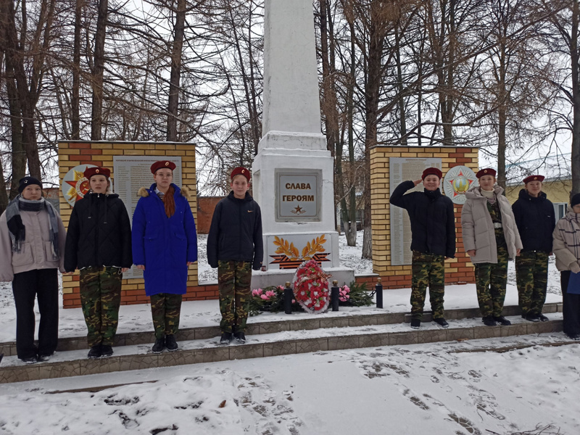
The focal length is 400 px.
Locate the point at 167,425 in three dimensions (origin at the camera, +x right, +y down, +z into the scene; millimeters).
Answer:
(-764, 1292, 2463)

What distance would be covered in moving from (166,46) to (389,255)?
6.64 metres

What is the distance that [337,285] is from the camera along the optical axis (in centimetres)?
471

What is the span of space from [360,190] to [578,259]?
7.25 m

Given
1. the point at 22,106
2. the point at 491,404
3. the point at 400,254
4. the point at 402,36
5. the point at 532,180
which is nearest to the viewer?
the point at 491,404

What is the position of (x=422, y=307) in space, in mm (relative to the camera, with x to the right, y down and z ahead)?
(1415, 958, 4234)

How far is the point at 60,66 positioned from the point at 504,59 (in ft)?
33.5

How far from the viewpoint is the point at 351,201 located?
580 inches

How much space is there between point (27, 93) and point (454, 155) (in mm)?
8025

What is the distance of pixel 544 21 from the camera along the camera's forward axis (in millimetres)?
8922

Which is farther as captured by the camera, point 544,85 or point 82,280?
point 544,85

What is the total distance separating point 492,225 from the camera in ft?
13.8

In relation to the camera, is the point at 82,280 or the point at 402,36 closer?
the point at 82,280

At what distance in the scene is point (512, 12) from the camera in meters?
9.23

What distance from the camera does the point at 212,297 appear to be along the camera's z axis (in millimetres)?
5617

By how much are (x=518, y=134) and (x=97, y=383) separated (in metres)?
11.1

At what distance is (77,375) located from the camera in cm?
329

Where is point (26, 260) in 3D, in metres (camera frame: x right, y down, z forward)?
(-2.22, 0.36, 3.34)

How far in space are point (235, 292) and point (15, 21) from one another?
733 centimetres

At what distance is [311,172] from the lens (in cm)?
538

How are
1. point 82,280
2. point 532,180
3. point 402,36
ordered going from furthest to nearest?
point 402,36 → point 532,180 → point 82,280

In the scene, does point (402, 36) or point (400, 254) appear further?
point (402, 36)

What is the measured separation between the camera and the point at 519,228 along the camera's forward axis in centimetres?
441
